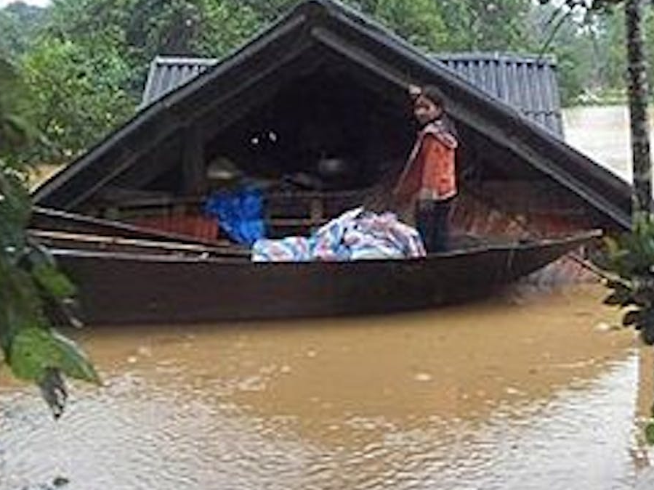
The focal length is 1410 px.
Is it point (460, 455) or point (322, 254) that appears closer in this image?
point (460, 455)

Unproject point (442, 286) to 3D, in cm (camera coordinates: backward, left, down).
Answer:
(-1042, -85, 30)

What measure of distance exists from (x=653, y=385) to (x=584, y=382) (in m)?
0.38

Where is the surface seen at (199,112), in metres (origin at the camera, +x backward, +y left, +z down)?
(-11.66, 1.06, -1.10)

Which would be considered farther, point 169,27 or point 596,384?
point 169,27

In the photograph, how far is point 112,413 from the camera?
739 cm

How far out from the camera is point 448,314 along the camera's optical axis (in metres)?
10.4

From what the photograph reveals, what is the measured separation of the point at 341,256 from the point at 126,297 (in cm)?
167

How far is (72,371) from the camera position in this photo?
7.72 ft

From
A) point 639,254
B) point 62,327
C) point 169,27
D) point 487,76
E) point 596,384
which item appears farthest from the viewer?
point 169,27

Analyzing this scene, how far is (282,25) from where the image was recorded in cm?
1112

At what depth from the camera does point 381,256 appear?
1015 cm

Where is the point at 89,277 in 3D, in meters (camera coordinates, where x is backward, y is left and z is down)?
(-9.42, 1.60, 0.22)

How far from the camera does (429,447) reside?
6.66m

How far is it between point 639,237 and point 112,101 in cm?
1978

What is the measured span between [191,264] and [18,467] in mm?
3459

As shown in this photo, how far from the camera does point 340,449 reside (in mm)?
6606

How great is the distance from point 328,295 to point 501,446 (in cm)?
346

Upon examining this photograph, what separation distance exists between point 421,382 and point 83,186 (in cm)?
454

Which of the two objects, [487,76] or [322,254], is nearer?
[322,254]

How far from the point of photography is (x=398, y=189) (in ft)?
38.2

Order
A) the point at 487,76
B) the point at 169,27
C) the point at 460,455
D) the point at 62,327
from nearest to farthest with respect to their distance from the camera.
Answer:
the point at 460,455 → the point at 62,327 → the point at 487,76 → the point at 169,27

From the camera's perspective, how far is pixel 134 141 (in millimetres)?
11482
